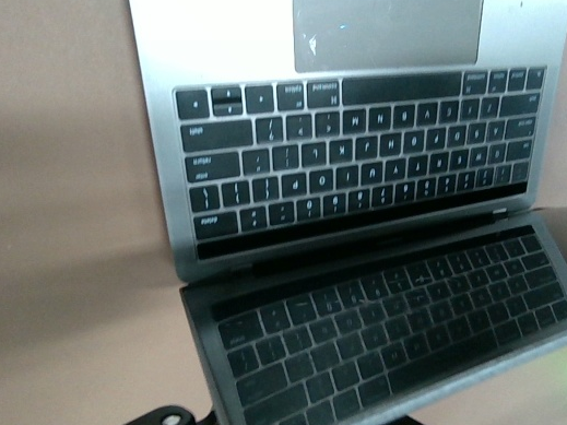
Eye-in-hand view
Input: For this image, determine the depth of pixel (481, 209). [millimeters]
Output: 337mm.
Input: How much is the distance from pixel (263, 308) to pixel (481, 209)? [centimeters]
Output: 20.3cm.
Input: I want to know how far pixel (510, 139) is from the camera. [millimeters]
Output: 322mm.
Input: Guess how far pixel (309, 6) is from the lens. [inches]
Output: 9.3in.
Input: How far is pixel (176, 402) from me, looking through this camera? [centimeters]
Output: 30.7cm.
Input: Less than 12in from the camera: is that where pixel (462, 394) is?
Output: No.
